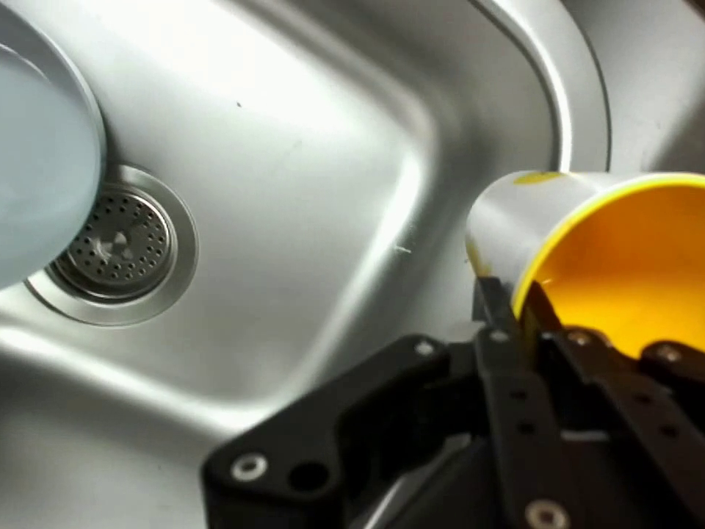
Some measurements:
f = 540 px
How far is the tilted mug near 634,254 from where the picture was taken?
About 199 mm

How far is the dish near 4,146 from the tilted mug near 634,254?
About 379 mm

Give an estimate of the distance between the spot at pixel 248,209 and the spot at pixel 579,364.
About 330 mm

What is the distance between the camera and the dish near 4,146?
About 368 mm

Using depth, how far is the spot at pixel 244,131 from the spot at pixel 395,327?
About 182 mm

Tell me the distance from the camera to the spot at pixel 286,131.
About 400 mm

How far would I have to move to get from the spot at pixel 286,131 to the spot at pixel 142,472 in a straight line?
About 263 mm

